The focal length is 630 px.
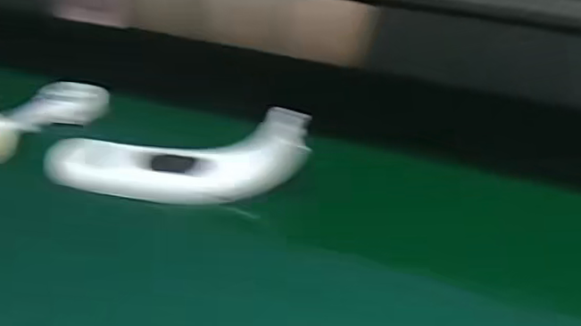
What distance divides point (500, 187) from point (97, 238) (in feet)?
1.72

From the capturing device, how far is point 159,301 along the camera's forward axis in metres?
0.65

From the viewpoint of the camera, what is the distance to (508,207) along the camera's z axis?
848 mm

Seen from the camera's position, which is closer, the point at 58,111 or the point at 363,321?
the point at 58,111

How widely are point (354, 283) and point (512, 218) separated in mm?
211

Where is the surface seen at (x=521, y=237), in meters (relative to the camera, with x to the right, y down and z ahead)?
(0.281, 0.092, 0.840)

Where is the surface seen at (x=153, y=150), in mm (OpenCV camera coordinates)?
(-116, -10, 526)

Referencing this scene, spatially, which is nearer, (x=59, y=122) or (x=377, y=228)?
(x=59, y=122)

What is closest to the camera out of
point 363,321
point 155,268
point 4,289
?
point 4,289

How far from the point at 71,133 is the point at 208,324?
27.1cm

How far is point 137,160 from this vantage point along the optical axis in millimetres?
520

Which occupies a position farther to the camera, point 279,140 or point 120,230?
point 120,230

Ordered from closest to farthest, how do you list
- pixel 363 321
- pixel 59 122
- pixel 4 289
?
pixel 4 289 < pixel 59 122 < pixel 363 321

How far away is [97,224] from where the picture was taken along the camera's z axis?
59.9 centimetres

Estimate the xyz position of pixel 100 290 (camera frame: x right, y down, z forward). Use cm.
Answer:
(-18.3, 12.4, 58.8)

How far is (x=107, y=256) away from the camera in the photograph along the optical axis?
0.60 meters

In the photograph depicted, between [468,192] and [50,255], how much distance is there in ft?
1.79

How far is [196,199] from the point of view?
51.5 centimetres

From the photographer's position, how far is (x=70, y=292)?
1.811 feet

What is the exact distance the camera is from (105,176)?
19.97 inches

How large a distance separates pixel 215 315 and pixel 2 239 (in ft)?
0.97

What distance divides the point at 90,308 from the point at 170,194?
0.15 meters

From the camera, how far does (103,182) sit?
1.661ft
